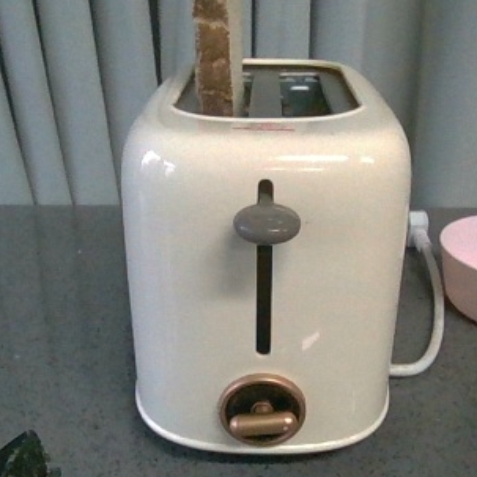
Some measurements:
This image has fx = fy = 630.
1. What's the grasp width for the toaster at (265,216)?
My estimate is 11.7cm.
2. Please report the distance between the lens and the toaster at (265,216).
I'd estimate 22.3cm.
